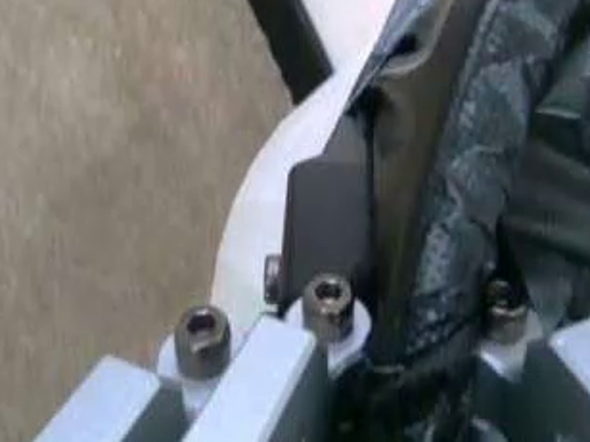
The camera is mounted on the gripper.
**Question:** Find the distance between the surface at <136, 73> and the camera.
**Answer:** 0.462m

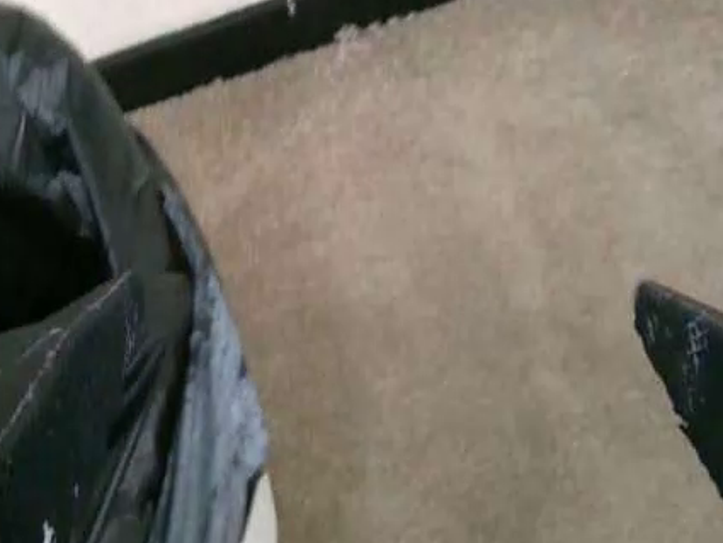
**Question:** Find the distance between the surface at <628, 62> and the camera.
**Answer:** 0.489m

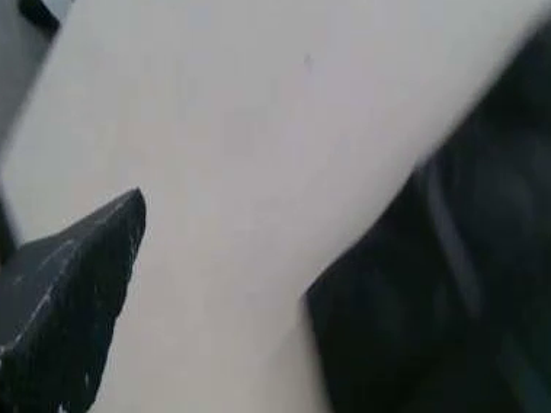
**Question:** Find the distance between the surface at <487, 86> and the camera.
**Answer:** 0.325m

